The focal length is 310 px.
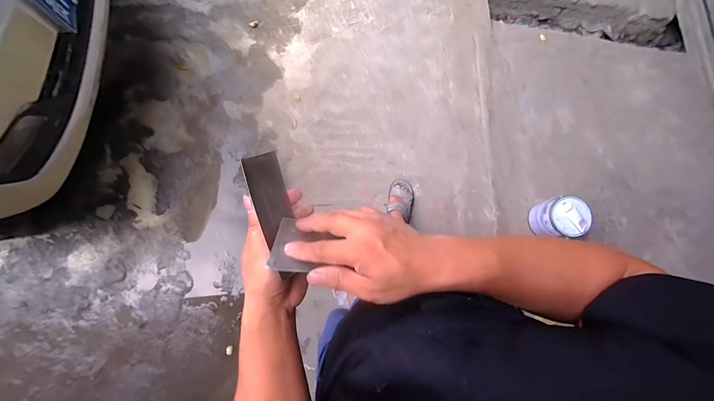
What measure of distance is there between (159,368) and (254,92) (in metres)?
1.35

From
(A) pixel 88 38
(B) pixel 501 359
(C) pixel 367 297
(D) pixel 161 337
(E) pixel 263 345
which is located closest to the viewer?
(B) pixel 501 359

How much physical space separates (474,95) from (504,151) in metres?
0.31

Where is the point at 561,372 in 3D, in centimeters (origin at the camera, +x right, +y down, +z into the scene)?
(14.1, 11.9, 21.3)

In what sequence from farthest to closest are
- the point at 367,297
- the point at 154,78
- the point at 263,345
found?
the point at 154,78 → the point at 263,345 → the point at 367,297

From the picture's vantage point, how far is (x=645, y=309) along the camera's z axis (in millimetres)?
269

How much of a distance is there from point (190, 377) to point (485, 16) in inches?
87.80

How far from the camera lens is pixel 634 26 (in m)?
2.03

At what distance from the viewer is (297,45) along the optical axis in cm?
167.7

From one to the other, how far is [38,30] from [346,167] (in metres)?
1.08

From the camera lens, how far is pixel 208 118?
152.6 cm

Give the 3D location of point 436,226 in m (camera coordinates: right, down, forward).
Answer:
(0.356, 0.118, 1.387)

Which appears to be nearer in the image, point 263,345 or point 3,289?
point 263,345

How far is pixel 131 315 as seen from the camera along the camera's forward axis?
4.493 feet

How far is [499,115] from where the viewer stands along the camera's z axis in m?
1.50

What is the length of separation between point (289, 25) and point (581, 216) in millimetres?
1705

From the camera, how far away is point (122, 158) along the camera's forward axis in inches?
58.88

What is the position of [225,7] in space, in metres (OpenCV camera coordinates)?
(-0.718, -1.055, 1.685)

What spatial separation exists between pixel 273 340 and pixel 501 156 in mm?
1404

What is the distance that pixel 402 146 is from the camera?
1466 millimetres

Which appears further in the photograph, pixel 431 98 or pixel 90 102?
pixel 431 98

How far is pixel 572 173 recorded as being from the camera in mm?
1540

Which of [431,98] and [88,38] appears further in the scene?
[431,98]
